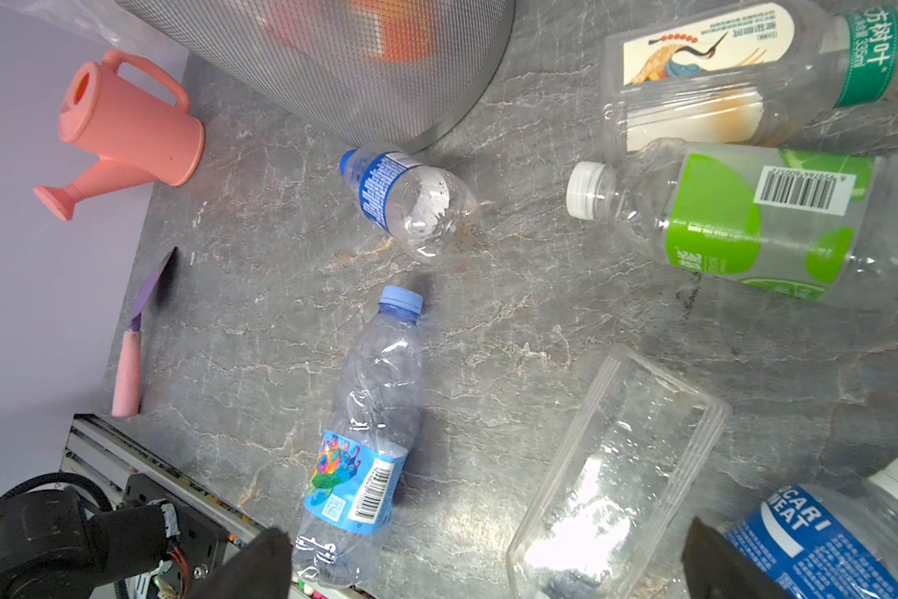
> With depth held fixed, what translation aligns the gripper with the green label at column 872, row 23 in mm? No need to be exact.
Shift it 182mm right and 116mm up.
